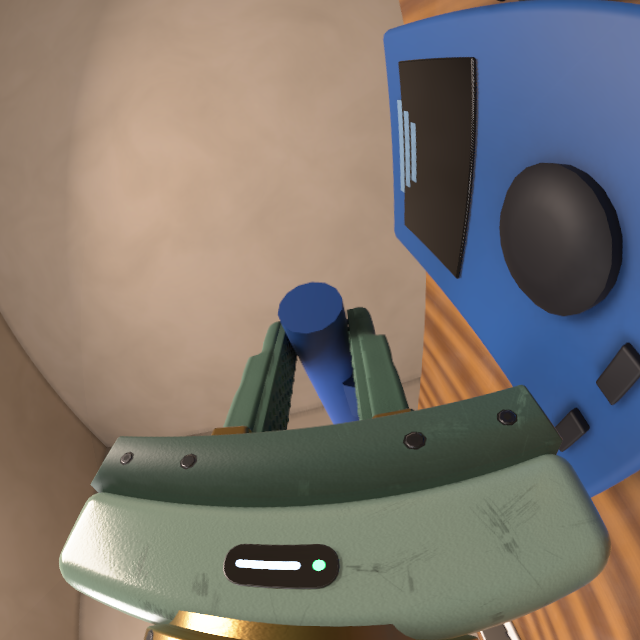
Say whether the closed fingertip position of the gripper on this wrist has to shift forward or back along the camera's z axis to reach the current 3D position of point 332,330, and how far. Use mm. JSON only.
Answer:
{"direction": "back", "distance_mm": 30}

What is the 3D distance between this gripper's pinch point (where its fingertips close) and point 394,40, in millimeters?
276

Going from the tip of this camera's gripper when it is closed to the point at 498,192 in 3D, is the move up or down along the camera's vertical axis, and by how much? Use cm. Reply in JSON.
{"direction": "up", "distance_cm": 8.9}

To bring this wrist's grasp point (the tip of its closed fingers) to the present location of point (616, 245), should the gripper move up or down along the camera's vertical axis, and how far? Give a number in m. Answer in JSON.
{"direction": "up", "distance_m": 0.038}

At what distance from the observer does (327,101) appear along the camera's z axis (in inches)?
40.19

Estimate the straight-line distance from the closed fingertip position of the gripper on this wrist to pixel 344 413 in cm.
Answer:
6.9

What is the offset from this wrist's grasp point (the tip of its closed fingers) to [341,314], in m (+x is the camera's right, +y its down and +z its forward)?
(0.008, -0.008, -0.029)

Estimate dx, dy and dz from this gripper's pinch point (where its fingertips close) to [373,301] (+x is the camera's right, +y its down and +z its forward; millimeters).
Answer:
(286, -105, 1459)

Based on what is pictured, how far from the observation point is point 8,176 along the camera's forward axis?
0.79 metres

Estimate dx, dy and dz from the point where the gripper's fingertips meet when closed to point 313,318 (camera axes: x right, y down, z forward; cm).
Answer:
(-0.3, -0.6, -3.0)

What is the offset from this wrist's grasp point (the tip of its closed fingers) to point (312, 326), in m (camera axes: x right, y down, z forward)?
(-0.004, -0.003, -0.032)

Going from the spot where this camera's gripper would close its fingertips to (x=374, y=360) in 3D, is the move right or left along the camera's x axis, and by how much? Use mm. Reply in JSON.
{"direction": "right", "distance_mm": 18}

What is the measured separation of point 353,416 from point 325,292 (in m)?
0.11

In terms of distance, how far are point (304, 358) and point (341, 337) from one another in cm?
2.0

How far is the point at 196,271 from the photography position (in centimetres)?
132.2

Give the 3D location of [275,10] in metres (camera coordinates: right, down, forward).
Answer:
(-0.176, -1.224, 0.748)

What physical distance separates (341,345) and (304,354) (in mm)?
17

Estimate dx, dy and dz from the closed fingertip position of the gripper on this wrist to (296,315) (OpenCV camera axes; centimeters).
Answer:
(-1.0, -0.8, -2.7)

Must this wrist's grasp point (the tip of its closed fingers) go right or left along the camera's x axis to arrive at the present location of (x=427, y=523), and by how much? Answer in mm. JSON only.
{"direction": "right", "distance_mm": 16}

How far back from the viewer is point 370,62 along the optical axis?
3.086 feet
